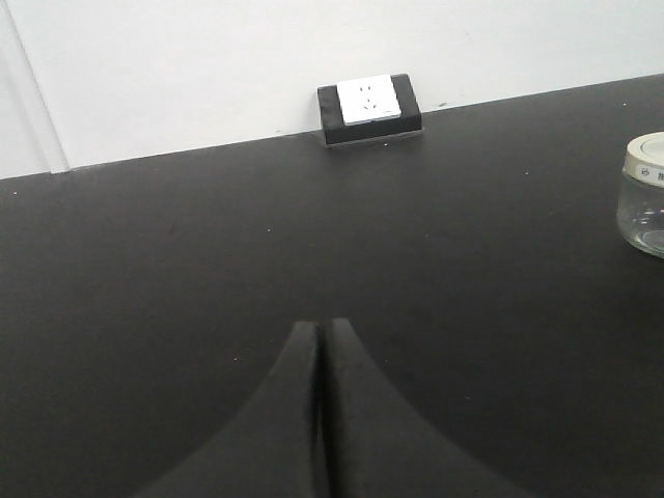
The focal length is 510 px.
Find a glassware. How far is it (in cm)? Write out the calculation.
Location: (645, 197)
Edge pixels: (639, 136), (639, 249)
Span in pixels = 249 - 136 = 113 px
Physical span: about 8.9 cm
Distance = focal length * physical span / span in pixels = 510 * 8.9 / 113 = 40.2 cm
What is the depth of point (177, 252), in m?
0.519
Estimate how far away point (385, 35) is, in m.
0.789
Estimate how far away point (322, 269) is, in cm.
45.0
